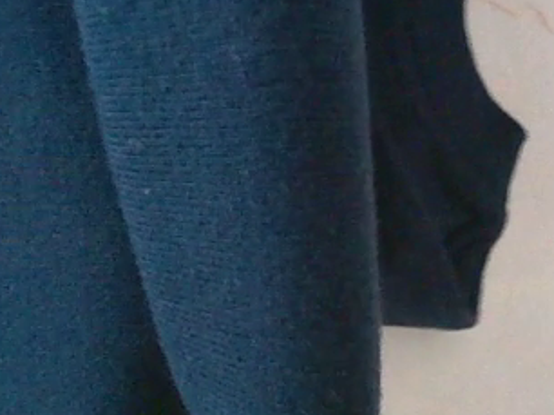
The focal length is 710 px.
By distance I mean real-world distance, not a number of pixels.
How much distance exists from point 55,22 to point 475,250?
0.146 m

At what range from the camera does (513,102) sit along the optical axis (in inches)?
9.70

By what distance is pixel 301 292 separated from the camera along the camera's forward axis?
0.070 meters

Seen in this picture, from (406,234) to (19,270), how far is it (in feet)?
0.378

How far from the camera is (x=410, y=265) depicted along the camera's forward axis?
0.227m

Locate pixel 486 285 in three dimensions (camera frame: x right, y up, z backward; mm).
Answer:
(74, -28, -247)

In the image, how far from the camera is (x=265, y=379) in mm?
71

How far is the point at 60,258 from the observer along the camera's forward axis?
0.625ft

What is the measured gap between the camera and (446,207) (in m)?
0.234

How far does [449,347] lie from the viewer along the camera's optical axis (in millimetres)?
245

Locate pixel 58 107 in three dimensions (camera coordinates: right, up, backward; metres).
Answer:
(-0.056, 0.025, -0.191)

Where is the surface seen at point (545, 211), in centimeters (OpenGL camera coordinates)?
(9.7, -0.1, -25.1)

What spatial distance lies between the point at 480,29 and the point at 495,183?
0.053 metres

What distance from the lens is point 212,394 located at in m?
0.075

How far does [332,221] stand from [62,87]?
5.43 inches

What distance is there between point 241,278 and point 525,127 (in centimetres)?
20.1

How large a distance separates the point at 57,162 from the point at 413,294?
11.6 centimetres

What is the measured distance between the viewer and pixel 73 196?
0.190 metres
